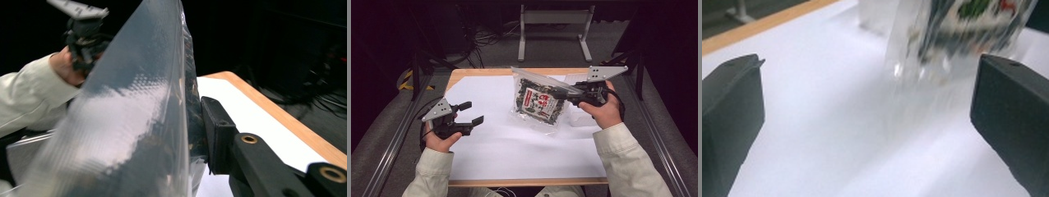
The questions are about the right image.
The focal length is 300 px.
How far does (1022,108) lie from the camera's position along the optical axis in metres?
0.088

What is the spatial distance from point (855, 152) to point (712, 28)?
5.823ft

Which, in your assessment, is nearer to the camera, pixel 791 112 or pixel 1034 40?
pixel 791 112

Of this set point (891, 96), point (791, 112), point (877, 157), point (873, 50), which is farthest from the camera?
point (873, 50)

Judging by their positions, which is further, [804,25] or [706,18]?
[706,18]

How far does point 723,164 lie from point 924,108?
324 millimetres

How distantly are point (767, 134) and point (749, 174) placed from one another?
0.169 ft

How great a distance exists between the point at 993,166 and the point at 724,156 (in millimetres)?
302

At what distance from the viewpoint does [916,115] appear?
1.218 feet

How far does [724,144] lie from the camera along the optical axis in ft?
0.244

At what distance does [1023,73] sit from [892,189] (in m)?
0.215

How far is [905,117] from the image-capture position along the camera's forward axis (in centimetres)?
36.5

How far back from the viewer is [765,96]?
0.362 m

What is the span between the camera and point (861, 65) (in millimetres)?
440

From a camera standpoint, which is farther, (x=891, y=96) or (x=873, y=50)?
(x=873, y=50)

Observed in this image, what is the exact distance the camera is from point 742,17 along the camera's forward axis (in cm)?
175.9

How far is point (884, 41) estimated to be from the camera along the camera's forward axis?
1.647ft

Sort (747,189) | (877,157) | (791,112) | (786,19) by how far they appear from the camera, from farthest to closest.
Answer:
(786,19), (791,112), (877,157), (747,189)

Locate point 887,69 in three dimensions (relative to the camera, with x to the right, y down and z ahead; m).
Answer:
(0.016, -0.043, 0.440)

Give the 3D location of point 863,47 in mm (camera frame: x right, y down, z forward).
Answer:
(-20, -83, 481)

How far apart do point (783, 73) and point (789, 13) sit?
0.750 ft

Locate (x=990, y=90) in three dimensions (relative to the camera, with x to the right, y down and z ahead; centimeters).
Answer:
(3.7, -0.3, 10.1)

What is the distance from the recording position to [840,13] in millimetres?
573
